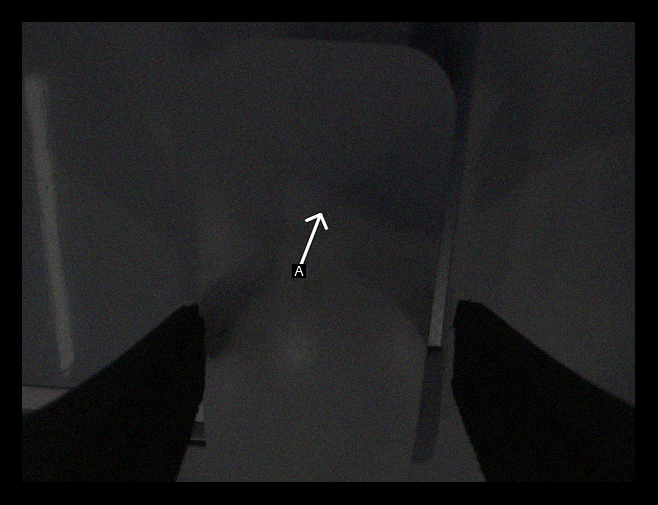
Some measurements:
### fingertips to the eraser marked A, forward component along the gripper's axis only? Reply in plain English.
Something like 0.8 centimetres.

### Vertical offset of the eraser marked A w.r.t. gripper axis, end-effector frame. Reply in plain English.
3.0 centimetres up in the tool frame.

